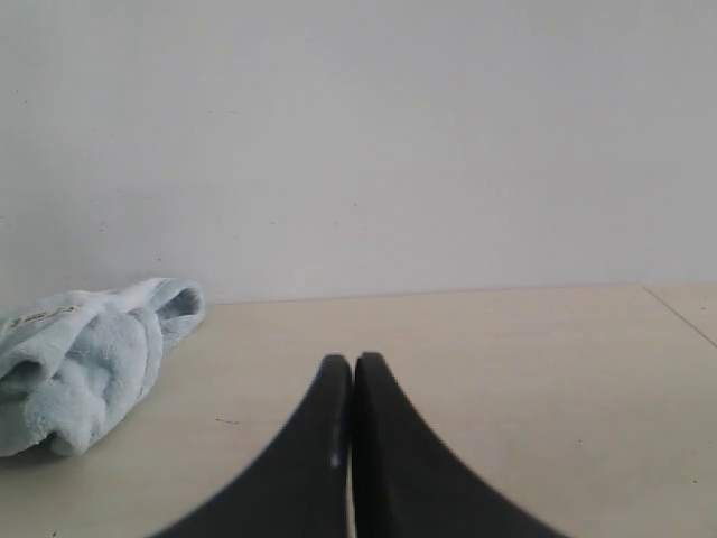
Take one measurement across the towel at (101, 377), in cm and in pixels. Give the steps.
Actual size ≈ 12.6 cm
Opposite edges: (100, 291), (103, 436)
Apparent size = √((103 - 100)² + (436 - 291)²) = 145 px
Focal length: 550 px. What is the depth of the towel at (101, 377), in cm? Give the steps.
Depth = focal length × actual size / apparent size = 550 × 12.6 / 145 = 47.8 cm
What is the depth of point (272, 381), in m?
0.533
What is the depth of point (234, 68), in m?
0.595
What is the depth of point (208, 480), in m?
0.418
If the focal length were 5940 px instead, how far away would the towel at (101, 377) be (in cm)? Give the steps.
Depth = focal length × actual size / apparent size = 5940 × 12.6 / 145 = 516.2 cm
